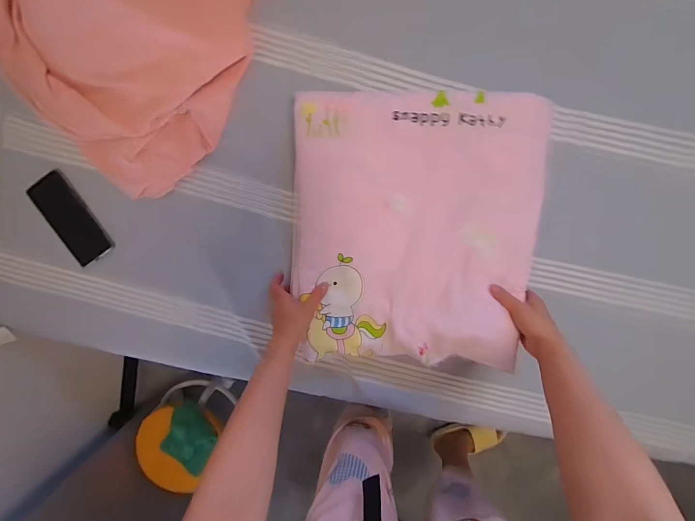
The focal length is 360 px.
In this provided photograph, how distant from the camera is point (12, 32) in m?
0.554

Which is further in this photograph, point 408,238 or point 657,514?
point 408,238

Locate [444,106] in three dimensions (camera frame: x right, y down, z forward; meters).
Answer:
(0.140, -0.222, 0.523)

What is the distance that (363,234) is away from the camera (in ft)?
1.886

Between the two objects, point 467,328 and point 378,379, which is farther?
point 378,379

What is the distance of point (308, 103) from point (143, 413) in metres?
1.013

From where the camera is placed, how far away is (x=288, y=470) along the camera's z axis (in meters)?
1.145

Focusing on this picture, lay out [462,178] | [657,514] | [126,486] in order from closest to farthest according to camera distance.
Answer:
1. [657,514]
2. [462,178]
3. [126,486]

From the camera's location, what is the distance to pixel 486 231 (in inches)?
21.39

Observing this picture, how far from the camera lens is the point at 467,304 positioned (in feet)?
1.842

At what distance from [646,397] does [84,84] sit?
49.51 inches

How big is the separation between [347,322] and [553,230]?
732 mm

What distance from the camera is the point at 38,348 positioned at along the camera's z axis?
76.4cm

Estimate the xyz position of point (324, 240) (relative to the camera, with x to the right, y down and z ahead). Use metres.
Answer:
(-0.037, -0.032, 0.578)

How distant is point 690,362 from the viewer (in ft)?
2.530

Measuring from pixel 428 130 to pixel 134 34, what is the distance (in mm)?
468

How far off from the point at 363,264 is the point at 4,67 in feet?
2.082

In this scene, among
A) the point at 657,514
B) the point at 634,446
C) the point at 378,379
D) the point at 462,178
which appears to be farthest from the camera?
the point at 378,379

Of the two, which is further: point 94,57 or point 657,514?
point 94,57

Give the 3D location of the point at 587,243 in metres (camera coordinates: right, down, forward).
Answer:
(0.630, -0.044, 0.954)

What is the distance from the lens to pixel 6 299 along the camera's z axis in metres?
0.670

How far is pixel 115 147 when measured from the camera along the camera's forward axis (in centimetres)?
57.9

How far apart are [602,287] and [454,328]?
601 mm
